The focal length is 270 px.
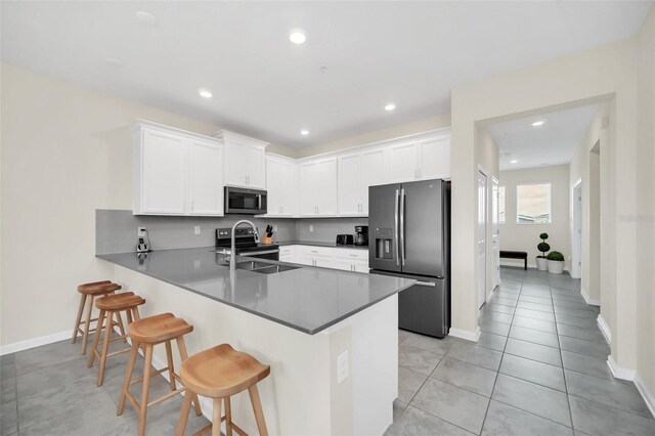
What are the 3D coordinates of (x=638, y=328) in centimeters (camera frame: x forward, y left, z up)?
(218, -248, -88)

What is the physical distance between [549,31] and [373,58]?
55.2 inches

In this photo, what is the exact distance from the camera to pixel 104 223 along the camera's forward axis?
10.6ft

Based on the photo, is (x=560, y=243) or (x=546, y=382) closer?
(x=546, y=382)

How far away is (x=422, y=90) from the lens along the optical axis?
3.17 meters

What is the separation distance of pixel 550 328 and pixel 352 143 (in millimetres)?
3870

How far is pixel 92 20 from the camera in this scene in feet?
6.86

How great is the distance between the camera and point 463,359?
2.62 meters

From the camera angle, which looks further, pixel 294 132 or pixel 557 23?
pixel 294 132

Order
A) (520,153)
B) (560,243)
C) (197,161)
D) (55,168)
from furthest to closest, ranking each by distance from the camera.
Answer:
1. (560,243)
2. (520,153)
3. (197,161)
4. (55,168)

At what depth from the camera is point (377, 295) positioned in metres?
1.47

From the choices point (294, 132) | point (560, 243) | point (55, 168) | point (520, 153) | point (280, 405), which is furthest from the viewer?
point (560, 243)

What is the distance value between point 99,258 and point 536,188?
9.55 metres

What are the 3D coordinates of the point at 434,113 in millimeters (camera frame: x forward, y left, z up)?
(3818, -1498, 1469)

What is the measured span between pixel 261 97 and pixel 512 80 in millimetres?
2735

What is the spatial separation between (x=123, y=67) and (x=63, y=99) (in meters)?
0.94

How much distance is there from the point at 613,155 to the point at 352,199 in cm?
297

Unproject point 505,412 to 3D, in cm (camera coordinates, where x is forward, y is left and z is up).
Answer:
(190, -124, -136)

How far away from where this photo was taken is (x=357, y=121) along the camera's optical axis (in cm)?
413

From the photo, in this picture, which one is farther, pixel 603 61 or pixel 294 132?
pixel 294 132

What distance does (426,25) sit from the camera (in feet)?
7.00

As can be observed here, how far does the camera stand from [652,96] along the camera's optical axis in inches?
76.4

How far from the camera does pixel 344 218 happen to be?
495 cm
